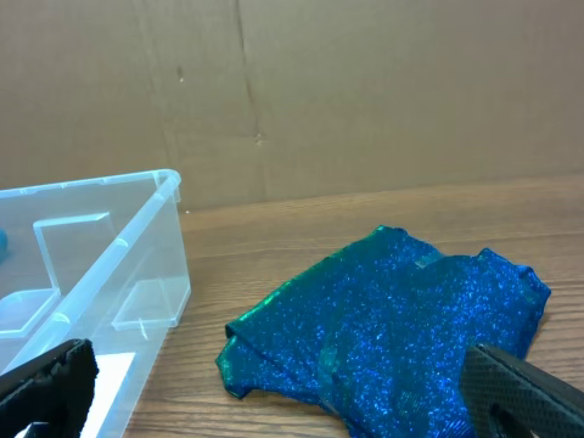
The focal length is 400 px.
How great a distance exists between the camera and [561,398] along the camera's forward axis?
0.07m

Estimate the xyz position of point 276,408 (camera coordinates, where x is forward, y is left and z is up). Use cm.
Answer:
(29.8, 1.2, -14.3)

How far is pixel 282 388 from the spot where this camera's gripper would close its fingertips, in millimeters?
210

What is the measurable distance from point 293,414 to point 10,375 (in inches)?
10.02

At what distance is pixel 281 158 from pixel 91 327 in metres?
0.43

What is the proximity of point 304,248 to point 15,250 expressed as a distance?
0.35 meters

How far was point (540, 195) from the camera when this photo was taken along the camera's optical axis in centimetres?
54.3

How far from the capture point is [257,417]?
292 mm

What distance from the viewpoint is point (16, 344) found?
15.61 inches

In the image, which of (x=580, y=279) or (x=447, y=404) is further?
(x=580, y=279)

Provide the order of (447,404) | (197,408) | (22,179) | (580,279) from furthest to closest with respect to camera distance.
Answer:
1. (22,179)
2. (580,279)
3. (197,408)
4. (447,404)

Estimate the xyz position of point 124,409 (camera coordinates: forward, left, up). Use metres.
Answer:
(0.295, 0.127, -0.145)

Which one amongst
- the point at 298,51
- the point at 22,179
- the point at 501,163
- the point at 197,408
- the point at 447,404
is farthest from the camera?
the point at 22,179

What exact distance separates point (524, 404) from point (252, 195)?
0.59 meters

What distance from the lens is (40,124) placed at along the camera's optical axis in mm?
614

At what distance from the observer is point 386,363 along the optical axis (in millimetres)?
278

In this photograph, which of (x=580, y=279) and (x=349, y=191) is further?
(x=349, y=191)

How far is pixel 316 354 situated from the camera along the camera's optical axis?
295 mm

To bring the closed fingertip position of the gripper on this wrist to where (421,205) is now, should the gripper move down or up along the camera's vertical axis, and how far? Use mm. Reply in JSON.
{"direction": "up", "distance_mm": 54}

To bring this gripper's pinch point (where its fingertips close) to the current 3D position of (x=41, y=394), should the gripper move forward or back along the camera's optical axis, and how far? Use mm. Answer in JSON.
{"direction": "back", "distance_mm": 21}

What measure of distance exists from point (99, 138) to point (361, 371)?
0.55 meters

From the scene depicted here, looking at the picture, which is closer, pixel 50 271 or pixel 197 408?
pixel 197 408

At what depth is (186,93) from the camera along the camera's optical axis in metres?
0.58

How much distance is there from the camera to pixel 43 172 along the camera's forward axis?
0.65 m

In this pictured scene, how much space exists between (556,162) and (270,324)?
1.725ft

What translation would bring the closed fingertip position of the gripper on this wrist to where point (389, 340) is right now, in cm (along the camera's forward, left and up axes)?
(20.0, -7.6, -5.5)

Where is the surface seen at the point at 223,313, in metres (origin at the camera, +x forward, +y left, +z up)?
(0.407, 0.071, -0.098)
